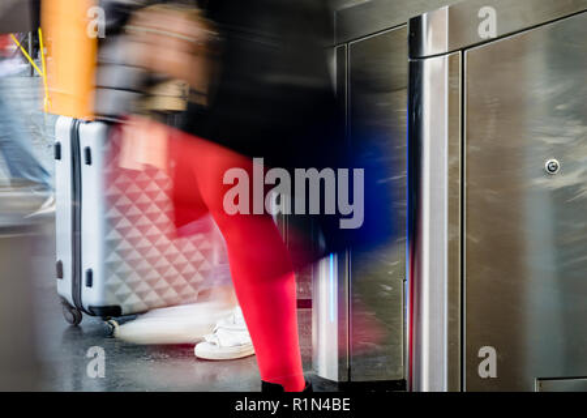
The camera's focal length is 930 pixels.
Is the white rolling suitcase located at (120, 231) more than 0.25 metres in width? Answer in JSON.
=> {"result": true}
Guess the length of the white rolling suitcase located at (120, 231). Answer in m. Answer in JSON.
=> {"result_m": 0.62}
Depth to the white rolling suitcase located at (120, 231), please. Answer in m. Answer in JSON.
=> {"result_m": 2.74}
